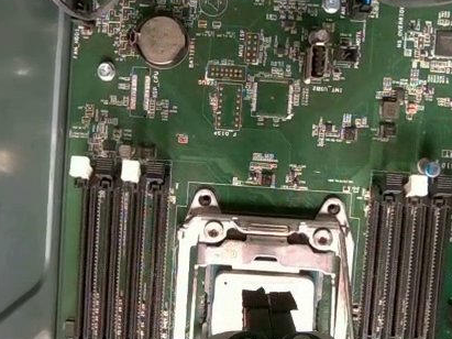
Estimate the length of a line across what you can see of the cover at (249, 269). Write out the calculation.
Physical size ≈ 7.6 cm
Opposite edges: (176, 269), (350, 270)
Size in pixels = √((350 − 176)² + (270 − 269)²) = 174 px
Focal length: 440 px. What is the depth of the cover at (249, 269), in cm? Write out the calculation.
Distance = focal length × physical size ÷ size in pixels = 440 × 7.6 ÷ 174 = 19.2 cm
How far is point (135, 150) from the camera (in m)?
0.190
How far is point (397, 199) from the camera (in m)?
0.182
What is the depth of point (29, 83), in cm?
16.2
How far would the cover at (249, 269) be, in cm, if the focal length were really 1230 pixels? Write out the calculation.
Distance = focal length × physical size ÷ size in pixels = 1230 × 7.6 ÷ 174 = 53.7 cm
